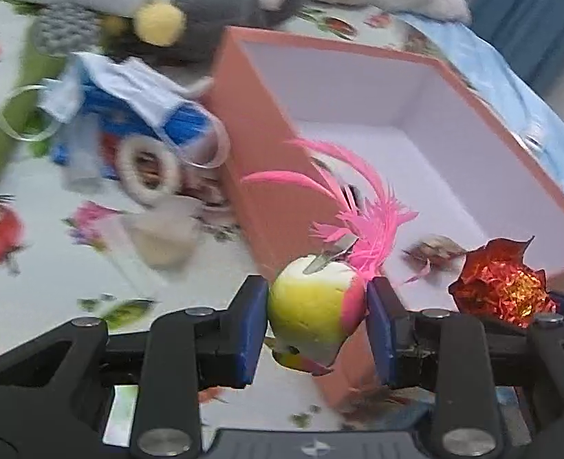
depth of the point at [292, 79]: 55.9cm
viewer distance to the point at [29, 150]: 43.9cm
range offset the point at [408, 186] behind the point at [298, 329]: 46.2cm
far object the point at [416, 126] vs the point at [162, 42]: The point at [416, 126]
